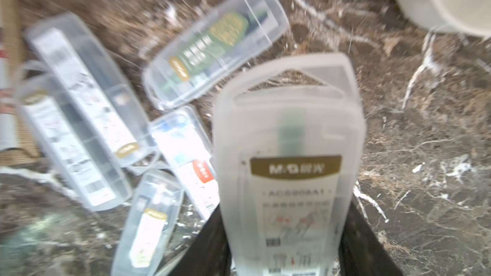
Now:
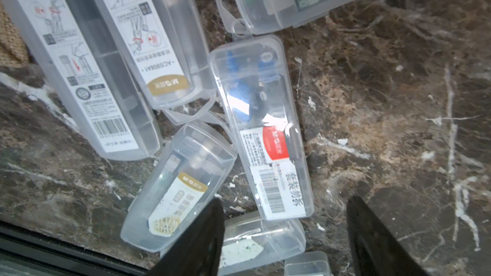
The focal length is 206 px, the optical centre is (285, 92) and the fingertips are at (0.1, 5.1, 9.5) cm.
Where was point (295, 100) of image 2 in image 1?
[212, 139]
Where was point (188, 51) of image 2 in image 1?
[136, 127]
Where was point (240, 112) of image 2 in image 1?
[175, 156]
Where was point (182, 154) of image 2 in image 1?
[147, 195]
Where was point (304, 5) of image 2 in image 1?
[197, 85]
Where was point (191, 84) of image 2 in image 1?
[141, 145]
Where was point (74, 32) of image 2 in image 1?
[68, 132]
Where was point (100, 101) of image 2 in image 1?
[87, 171]
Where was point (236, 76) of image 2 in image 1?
[167, 135]
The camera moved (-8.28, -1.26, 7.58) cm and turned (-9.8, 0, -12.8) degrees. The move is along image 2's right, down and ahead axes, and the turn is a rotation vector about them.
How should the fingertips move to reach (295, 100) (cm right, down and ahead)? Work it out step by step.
Same point in image 1: (212, 139)
Lens distortion: small
Corrected for the turn = (212, 139) rotated by (9.8, 0, 12.8) degrees = (209, 86)
Parallax in x = 209 − 295 = -86 px
Pixels from centre = 209 − 285 = -76 px
Depth = (focal length × move right − pixels from centre × move ahead) ÷ parallax = (206 × (-8.28) − (-76) × 7.58) ÷ (-86) = (-1705.68 − (-576.08)) ÷ (-86) = -1129.6 ÷ (-86) = 13.1 cm
Right of the camera = (x − centre x) × depth ÷ focal length = (295 − 285) × 13.1 ÷ 206 = 0.6 cm
Down from the camera = (y − centre y) × depth ÷ focal length = (100 − 92) × 13.1 ÷ 206 = 0.5 cm
Offset = (right, down, depth) − fingertips = (0.6, 0.5, 13.1) − (0.1, 5.1, 9.5) = (0.5, -4.6, 3.6) cm
Between the fingers? no
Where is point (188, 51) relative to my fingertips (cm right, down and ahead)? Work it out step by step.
Same point in image 1: (136, 127)
Lens distortion: small
Corrected for the turn = (136, 127) rotated by (9.8, 0, 12.8) degrees = (136, 58)
Parallax in x = 136 − 188 = -52 px
Pixels from centre = 136 − 285 = -149 px
Depth = (focal length × move right − pixels from centre × move ahead) ÷ parallax = (206 × (-8.28) − (-149) × 7.58) ÷ (-52) = (-1705.68 − (-1129.42)) ÷ (-52) = -576.26 ÷ (-52) = 11.1 cm
Right of the camera = (x − centre x) × depth ÷ focal length = (188 − 285) × 11.1 ÷ 206 = -5.2 cm
Down from the camera = (y − centre y) × depth ÷ focal length = (51 − 92) × 11.1 ÷ 206 = -2.2 cm
Offset = (right, down, depth) − fingertips = (-5.2, -2.2, 11.1) − (0.1, 5.1, 9.5) = (-5.3, -7.3, 1.6) cm
Between the fingers? no
